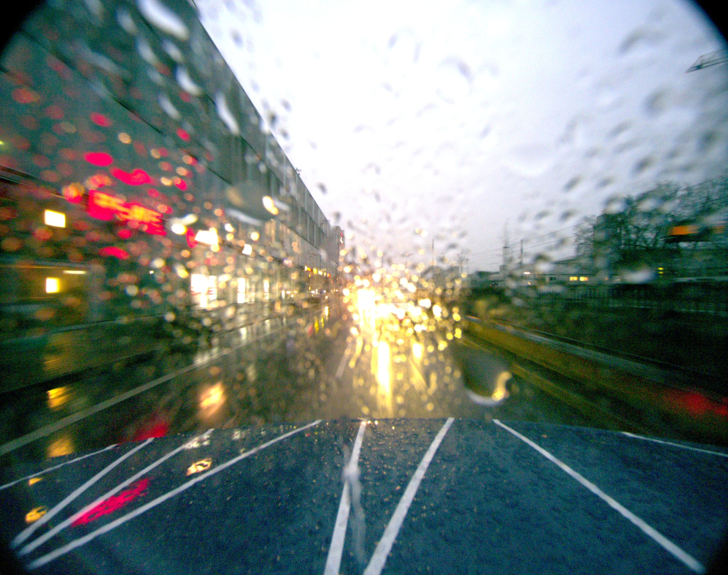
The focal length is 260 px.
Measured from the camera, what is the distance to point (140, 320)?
1146cm

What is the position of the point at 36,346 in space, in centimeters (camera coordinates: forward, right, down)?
(506, -650, 110)

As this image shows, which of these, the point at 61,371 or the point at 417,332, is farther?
the point at 417,332

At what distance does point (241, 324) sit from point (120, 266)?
5.29m

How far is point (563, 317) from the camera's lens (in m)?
11.3

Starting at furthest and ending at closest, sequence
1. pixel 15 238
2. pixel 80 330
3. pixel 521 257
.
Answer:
1. pixel 521 257
2. pixel 80 330
3. pixel 15 238

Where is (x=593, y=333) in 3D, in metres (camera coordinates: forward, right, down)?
(9.90, 8.81, 1.68)

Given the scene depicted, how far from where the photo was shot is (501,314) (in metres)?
6.25

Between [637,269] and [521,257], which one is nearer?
[521,257]

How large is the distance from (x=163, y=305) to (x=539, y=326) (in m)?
19.1

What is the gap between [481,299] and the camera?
7.20 metres

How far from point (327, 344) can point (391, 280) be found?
156 inches

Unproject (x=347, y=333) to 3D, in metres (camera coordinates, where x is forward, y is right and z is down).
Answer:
(9.51, -0.67, 1.60)

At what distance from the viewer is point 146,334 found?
336 inches

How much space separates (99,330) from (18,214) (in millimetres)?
6605

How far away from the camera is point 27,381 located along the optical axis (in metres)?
4.82

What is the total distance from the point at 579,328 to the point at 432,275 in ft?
110

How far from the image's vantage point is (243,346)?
7867 millimetres

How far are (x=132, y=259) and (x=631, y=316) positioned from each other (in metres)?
20.2

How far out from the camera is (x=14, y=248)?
4.80 m

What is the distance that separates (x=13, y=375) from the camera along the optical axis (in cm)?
498

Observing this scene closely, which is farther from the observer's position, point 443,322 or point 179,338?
point 443,322

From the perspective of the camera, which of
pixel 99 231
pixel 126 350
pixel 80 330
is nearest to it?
pixel 126 350
